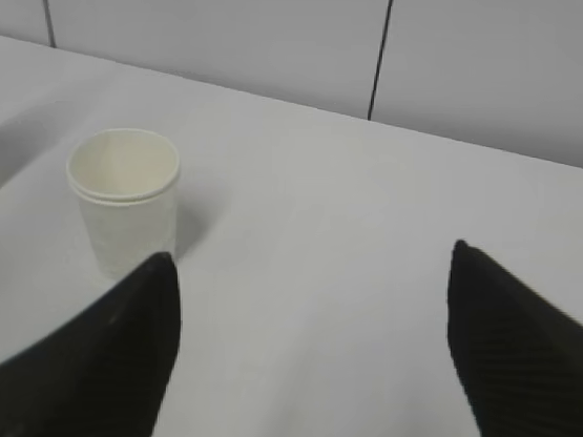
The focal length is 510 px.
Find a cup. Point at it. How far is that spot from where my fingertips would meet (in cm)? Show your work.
Where the fingertips would meet: at (314, 279), depth: about 12.1 cm
Cup: at (125, 196), depth: about 29.5 cm
Forward = object depth - fingertip depth = 29.5 - 12.1 = 17.4 cm
Right of the fingertips: about -10.9 cm
Down from the fingertips: about -1.1 cm
Straight-line distance = sqrt(forward^2 + right^2 + down^2) = sqrt(17.4^2 + (-10.9)^2 + (-1.1)^2) = 20.6 cm
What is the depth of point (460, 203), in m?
0.473
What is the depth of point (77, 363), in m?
0.075
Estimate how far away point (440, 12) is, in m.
0.520
